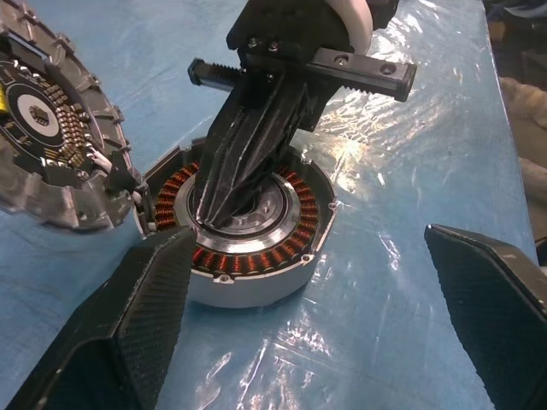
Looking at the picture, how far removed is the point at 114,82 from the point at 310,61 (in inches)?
7.80

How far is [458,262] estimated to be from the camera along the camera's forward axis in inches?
3.28

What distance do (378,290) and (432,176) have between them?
0.10 m

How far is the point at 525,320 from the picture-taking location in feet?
0.20

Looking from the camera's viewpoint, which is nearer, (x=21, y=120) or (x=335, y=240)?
(x=21, y=120)

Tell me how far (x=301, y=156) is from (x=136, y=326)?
4.67 inches

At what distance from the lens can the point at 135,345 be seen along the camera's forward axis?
0.207 feet

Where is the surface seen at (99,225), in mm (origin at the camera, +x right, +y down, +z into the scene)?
(-57, 5, 110)

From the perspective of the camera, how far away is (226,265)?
0.418 feet

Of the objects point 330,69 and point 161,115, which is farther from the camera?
point 161,115

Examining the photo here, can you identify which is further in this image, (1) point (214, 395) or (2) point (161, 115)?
(2) point (161, 115)

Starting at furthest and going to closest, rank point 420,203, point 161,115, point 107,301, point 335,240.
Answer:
1. point 161,115
2. point 420,203
3. point 335,240
4. point 107,301

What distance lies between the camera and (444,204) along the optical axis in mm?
194

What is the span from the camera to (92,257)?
15.1 centimetres

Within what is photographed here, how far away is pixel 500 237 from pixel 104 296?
0.20m

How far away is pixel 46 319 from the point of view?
13.0cm

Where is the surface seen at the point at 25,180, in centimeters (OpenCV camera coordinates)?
(-6.7, -0.8, 9.0)

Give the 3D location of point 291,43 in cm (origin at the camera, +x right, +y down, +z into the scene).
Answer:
(0.8, -6.5, 13.1)

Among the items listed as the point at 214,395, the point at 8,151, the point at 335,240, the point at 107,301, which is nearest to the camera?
the point at 107,301

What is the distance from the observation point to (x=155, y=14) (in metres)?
0.38

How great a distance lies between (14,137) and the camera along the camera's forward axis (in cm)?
9.7

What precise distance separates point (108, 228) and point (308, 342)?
3.40 inches

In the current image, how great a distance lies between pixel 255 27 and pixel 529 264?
4.96 inches
